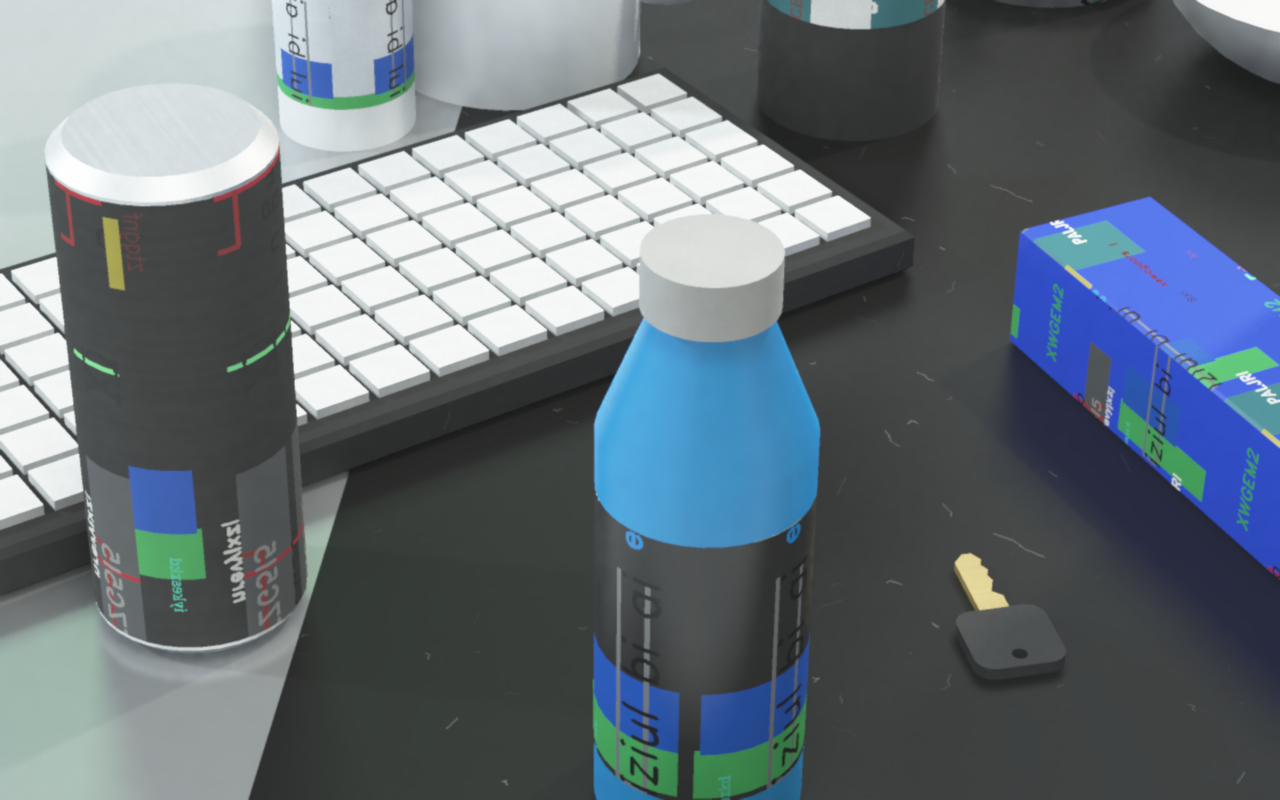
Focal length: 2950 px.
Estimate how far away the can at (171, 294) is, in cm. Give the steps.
Real size ≈ 13.9 cm
Opposite edges: (157, 84), (195, 652)
Size in the image = √((195 - 157)² + (652 - 84)²) = 569 px
Distance = focal length × real size / size in the image = 2950 × 13.9 / 569 = 72.1 cm
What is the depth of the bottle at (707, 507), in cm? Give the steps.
Real size ≈ 4.8 cm
Opposite edges: (594, 507), (816, 507)
Size in the image = 816 - 594 = 222 px
Distance = focal length × real size / size in the image = 2950 × 4.8 / 222 = 63.8 cm
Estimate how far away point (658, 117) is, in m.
0.930
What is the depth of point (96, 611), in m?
0.742
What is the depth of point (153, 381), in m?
0.679
